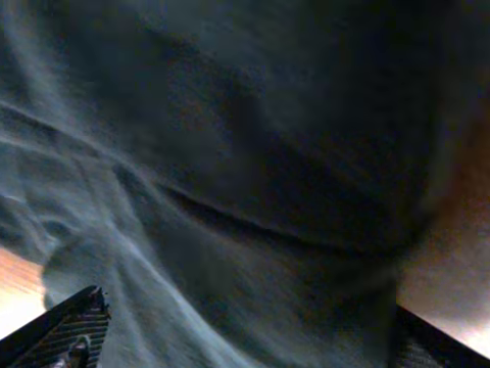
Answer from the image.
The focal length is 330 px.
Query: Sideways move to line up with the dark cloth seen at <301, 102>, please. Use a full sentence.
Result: The arm's lateral step to align the jaws with the dark cloth seen at <301, 102> is 1.6 centimeters to the right.
